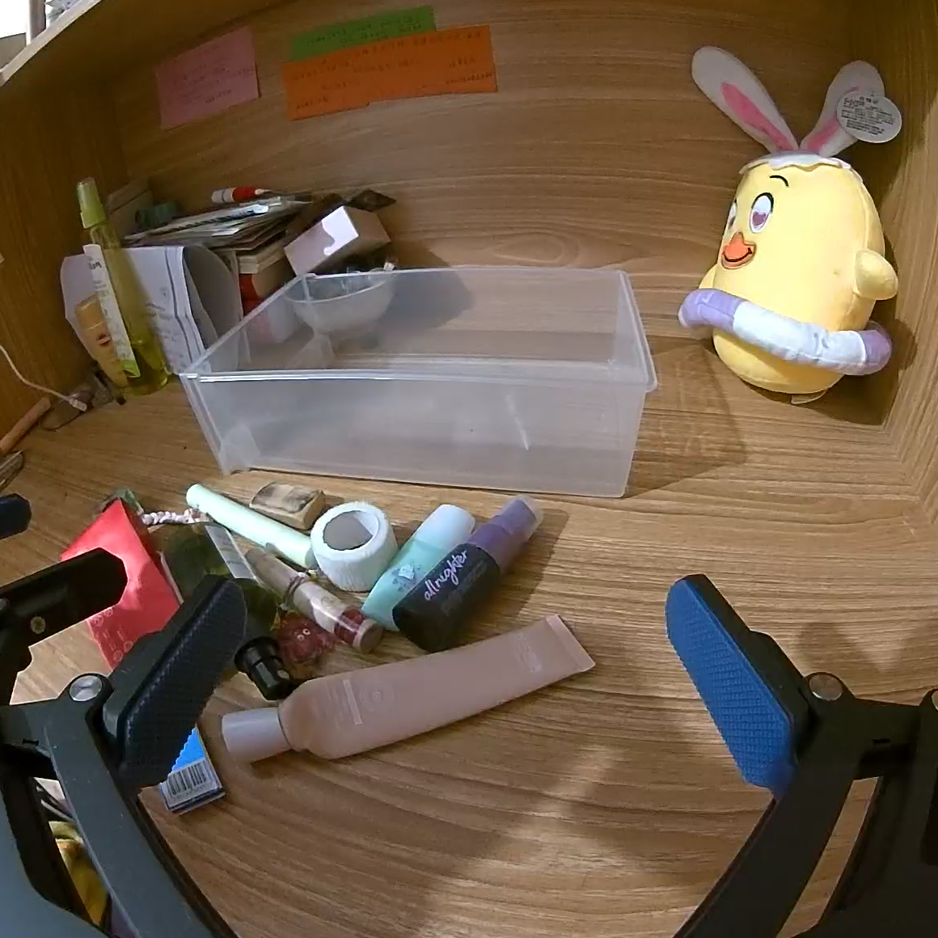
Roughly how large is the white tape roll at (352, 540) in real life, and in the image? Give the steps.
Actual size ≈ 4.1 cm
Opposite edges: (327, 577), (378, 508)
Size in the image = √((378 - 327)² + (577 - 508)²) = 86 px
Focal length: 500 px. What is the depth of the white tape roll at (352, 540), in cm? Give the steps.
Depth = focal length × actual size / size in the image = 500 × 4.1 / 86 = 23.8 cm
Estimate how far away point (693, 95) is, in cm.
30.8
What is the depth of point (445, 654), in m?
0.186
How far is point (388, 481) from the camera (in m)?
0.292
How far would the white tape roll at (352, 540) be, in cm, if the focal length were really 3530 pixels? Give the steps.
Depth = focal length × actual size / size in the image = 3530 × 4.1 / 86 = 168.3 cm
